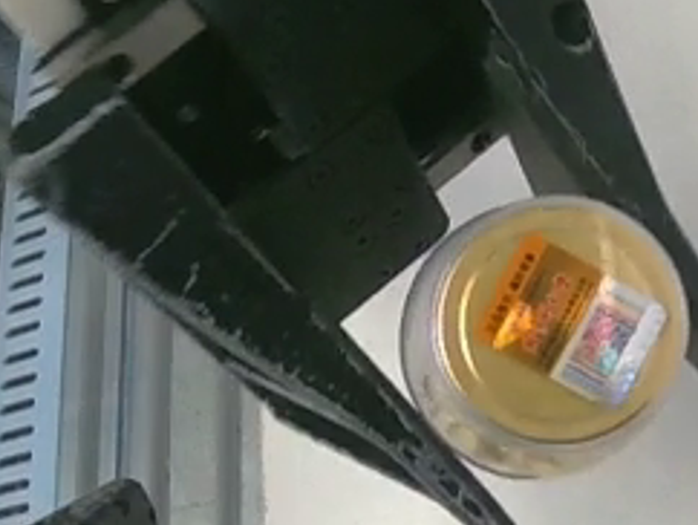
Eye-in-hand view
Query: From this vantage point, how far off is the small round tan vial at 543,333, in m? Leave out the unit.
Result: 0.171
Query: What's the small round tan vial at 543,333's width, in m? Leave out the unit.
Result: 0.046
